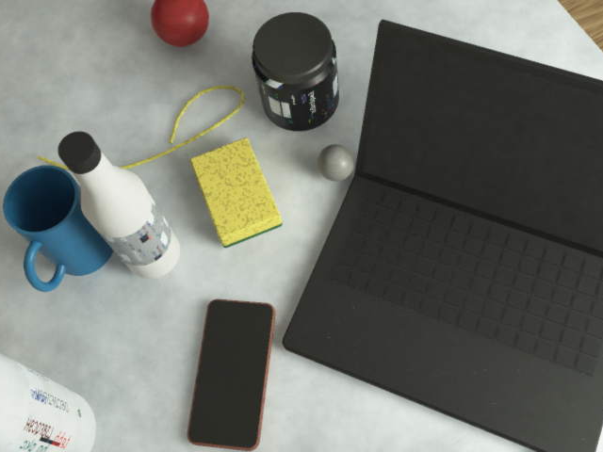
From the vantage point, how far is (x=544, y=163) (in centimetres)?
70.1

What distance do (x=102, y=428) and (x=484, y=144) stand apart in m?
0.462

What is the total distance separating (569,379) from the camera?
705 mm

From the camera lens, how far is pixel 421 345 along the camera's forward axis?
28.70 inches

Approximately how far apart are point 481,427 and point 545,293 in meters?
0.146

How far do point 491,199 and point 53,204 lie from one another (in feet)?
1.487

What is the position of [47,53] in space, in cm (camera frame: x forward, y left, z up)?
(92.2, 31.5, 21.4)

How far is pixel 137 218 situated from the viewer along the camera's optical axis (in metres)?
0.674

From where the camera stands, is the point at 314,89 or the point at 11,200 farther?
the point at 314,89

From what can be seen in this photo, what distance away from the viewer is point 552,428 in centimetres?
68.9

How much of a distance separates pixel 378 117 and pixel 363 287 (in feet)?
0.560

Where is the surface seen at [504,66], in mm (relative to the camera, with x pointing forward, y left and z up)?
(652, -175, 138)

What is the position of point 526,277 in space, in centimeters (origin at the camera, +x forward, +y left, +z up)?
(74.6, -22.2, -5.1)

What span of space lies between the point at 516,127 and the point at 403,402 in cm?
27.9

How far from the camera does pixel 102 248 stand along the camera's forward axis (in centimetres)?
78.1

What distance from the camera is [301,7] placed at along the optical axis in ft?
3.009

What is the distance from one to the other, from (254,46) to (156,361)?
336mm

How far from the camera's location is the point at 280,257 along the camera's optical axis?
2.591 ft

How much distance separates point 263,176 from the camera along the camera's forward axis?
0.800 metres
